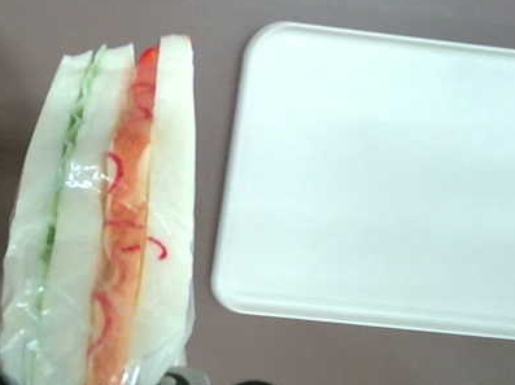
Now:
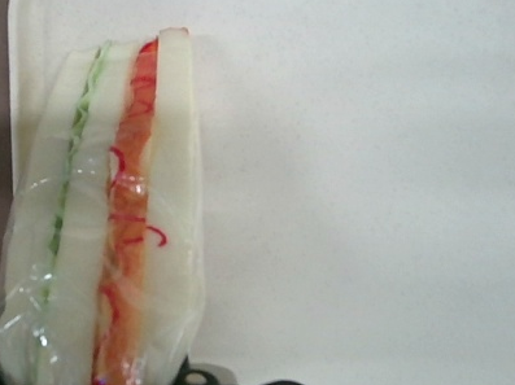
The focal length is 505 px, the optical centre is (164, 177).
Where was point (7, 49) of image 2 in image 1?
[235, 69]
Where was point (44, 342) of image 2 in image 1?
moved
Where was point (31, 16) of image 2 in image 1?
[251, 56]
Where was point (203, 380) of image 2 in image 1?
on the gripper
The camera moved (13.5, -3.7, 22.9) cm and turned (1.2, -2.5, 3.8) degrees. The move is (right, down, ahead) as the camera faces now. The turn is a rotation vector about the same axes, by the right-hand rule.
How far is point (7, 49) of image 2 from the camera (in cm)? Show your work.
Same point in image 1: (235, 69)
Lens distortion: small
Without the rotation = (235, 69) rotated by (-1.2, 2.5, -3.8) degrees = (250, 74)
Parallax in x = 250 - 7 = 243 px
Pixels from centre = 250 - 164 = 86 px
Depth = (focal length * move right - pixels from centre * move ahead) / parallax = (505 * 13.5 - 86 * 22.9) / 243 = (6817.5 - 1969.4) / 243 = 4848.1 / 243 = 20.0 cm
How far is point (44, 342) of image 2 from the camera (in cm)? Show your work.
Same point in image 1: it moved, so can't triangulate
Depth: about 11.2 cm
